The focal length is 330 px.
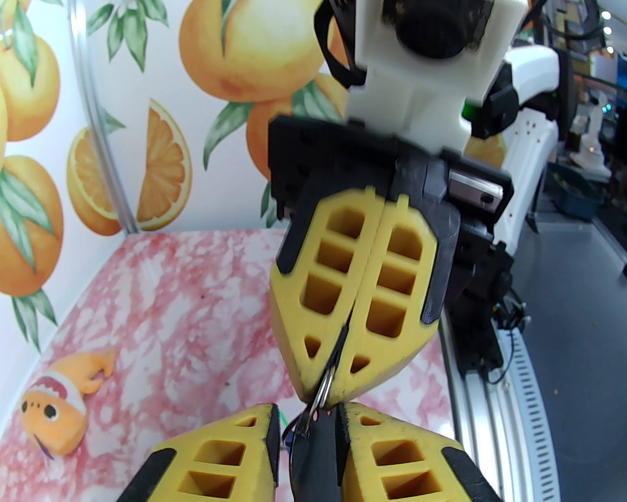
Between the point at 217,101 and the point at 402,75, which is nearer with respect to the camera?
the point at 402,75

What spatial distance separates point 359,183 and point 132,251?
0.75 metres

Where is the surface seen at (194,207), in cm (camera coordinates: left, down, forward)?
(27.1, -10.9, 76.5)

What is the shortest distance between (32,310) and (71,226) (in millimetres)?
218

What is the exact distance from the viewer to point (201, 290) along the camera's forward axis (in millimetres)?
576

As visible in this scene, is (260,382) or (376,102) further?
(260,382)

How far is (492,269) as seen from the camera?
14.04 inches

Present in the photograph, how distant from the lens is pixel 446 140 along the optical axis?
114mm

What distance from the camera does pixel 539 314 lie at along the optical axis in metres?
0.44

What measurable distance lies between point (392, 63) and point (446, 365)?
0.42 meters

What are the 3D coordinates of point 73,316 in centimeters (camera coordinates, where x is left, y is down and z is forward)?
(48.1, 13.2, 53.9)

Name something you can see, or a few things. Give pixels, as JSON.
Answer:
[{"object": "small metal ring", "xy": [326, 385]}]

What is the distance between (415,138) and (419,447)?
0.11 meters

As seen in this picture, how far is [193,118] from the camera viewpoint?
633mm

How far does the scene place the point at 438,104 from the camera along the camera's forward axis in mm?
103

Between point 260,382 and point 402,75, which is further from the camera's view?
point 260,382

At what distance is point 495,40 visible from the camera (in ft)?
0.18

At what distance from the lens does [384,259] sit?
3.66 inches
